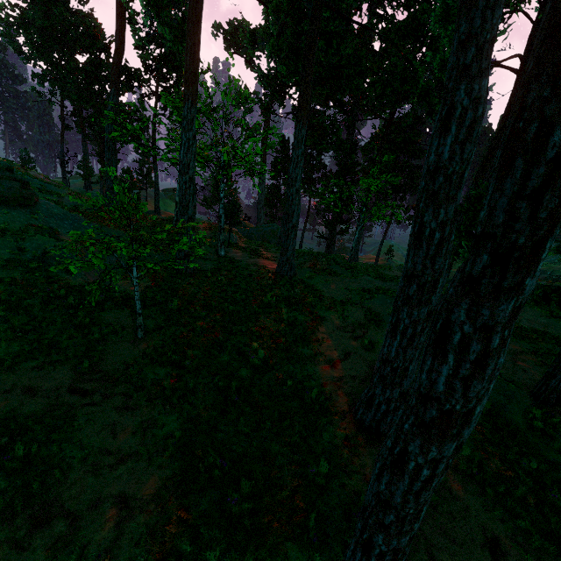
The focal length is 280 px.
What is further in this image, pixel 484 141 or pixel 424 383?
pixel 484 141

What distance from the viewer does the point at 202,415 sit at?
7.10 metres

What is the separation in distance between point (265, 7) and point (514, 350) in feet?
76.0

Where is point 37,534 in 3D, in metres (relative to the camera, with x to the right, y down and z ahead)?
(-3.87, 4.04, 4.46)

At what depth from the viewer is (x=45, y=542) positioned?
173 inches

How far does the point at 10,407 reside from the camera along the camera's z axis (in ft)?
21.6

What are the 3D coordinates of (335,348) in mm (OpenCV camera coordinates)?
(2122, 2632, 10867)

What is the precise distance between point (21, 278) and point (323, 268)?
53.7ft

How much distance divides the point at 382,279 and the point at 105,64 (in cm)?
4422

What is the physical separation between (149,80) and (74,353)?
33038 mm

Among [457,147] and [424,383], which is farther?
[457,147]

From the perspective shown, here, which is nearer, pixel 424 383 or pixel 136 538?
pixel 424 383

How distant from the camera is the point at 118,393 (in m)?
7.59

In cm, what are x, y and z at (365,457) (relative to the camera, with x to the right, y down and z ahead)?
(196, 409, 650)

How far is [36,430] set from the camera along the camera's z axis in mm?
6016

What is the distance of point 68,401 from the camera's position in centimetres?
707

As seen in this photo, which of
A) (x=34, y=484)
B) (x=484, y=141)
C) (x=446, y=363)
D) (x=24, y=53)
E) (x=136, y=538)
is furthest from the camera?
(x=484, y=141)

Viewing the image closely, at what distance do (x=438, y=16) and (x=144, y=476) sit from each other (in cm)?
2555

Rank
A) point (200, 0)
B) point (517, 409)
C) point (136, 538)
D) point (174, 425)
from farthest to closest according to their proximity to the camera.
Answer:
1. point (200, 0)
2. point (517, 409)
3. point (174, 425)
4. point (136, 538)

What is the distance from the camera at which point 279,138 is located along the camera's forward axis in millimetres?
18469

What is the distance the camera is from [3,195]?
1358cm

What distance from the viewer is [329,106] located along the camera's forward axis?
47.6 metres

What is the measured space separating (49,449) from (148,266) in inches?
191
